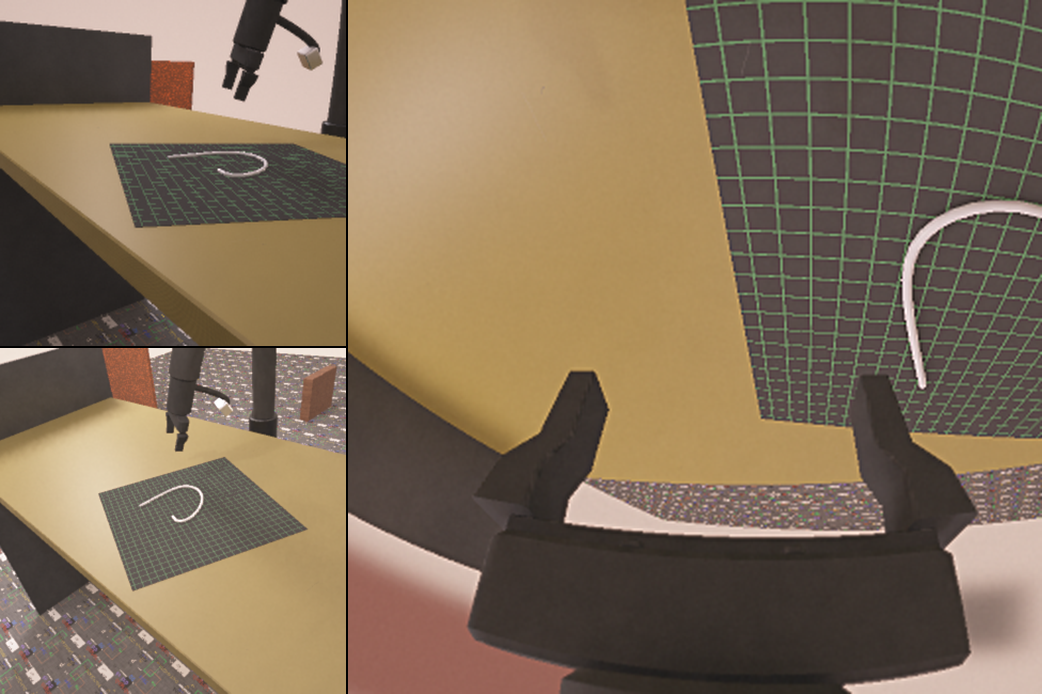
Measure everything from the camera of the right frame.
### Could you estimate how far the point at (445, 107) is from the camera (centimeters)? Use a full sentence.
Relative to the camera, the point at (445, 107) sits at a depth of 16.5 centimeters.

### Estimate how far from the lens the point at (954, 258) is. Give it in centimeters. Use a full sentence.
The point at (954, 258) appears at a camera distance of 16.7 centimeters.

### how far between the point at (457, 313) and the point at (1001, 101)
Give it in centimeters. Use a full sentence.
As the crow flies, the point at (457, 313) to the point at (1001, 101) is 39.5 centimeters.

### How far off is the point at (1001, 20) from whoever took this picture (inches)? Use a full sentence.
The z-distance from the camera to the point at (1001, 20) is 3.2 inches.

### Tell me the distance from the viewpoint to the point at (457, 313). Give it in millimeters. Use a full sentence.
The z-distance from the camera to the point at (457, 313) is 336 millimeters.

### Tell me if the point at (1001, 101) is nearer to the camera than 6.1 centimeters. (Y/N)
N.

